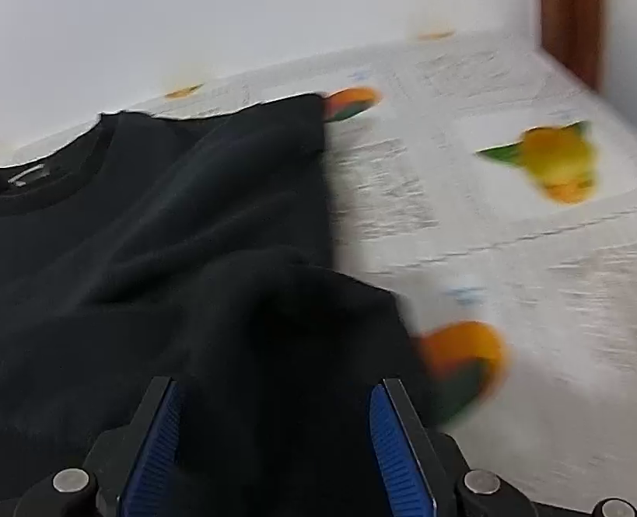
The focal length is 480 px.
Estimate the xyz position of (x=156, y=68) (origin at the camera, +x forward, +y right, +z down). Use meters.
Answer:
(0.409, -0.149, -0.180)

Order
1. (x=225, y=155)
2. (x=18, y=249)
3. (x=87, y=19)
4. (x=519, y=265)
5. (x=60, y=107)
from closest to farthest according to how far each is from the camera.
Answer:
(x=519, y=265)
(x=225, y=155)
(x=18, y=249)
(x=87, y=19)
(x=60, y=107)

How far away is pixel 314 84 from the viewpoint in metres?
0.386

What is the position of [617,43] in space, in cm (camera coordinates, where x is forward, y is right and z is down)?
(36.1, 29.0, -20.4)

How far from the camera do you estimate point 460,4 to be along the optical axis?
39.9 cm

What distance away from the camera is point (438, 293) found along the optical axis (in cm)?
22.0

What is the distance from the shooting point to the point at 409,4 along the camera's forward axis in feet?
1.301

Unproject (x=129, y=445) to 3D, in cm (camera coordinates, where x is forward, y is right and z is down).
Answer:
(8.3, -3.6, 3.6)

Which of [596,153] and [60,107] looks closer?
[596,153]

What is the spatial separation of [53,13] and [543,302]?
0.448 meters

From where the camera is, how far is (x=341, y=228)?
0.856 ft

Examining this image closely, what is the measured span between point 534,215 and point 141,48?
0.359 metres

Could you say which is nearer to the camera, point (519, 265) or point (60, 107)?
point (519, 265)

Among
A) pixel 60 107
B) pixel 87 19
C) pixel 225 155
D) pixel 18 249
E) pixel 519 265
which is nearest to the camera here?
pixel 519 265

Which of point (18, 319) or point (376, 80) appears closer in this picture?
point (18, 319)

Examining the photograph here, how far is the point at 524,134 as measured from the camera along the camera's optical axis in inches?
11.42

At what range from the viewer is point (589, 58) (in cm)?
39.5

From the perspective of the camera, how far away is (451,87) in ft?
1.136

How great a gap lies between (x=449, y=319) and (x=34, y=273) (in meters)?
0.256

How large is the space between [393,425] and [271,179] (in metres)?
0.190

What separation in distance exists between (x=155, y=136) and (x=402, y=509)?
0.345 meters

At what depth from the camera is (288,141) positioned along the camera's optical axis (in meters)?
0.272

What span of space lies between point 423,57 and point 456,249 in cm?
22.9
